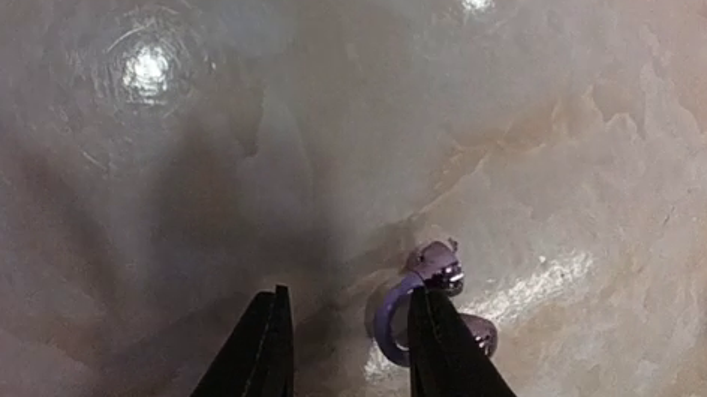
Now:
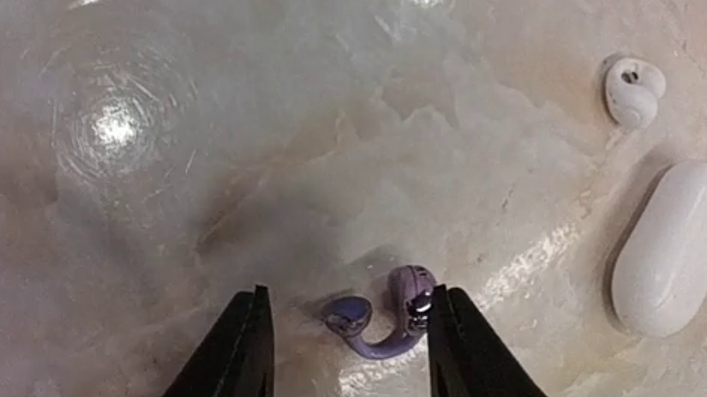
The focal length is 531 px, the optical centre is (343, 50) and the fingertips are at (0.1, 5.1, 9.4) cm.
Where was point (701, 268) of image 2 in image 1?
out of view
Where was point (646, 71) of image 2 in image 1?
out of view
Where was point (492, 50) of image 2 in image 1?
[675, 69]
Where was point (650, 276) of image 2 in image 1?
out of view
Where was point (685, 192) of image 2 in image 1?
out of view
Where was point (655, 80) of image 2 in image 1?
out of view
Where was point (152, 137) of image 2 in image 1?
[373, 97]
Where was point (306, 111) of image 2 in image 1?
[529, 97]
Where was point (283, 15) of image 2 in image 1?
out of view
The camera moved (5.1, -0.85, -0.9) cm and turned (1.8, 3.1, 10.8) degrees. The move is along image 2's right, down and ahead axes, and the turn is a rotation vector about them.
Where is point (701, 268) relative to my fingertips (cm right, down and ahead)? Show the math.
Match in image 1: out of view, so can't triangulate
Depth ~ 13.5 cm
Right of the camera ~ 11.7 cm
Down from the camera ~ 7.1 cm
From the fingertips = (right, down, depth) - fingertips = (11.7, 7.1, 13.5) - (0.1, 5.1, 9.4) = (11.6, 2.0, 4.1) cm
Between the fingers? no
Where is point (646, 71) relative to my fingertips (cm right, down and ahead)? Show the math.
Match in image 1: out of view, so can't triangulate
Depth ~ 16.7 cm
Right of the camera ~ 10.8 cm
Down from the camera ~ 0.7 cm
From the fingertips = (right, down, depth) - fingertips = (10.8, 0.7, 16.7) - (0.1, 5.1, 9.4) = (10.7, -4.4, 7.3) cm
Between the fingers? no
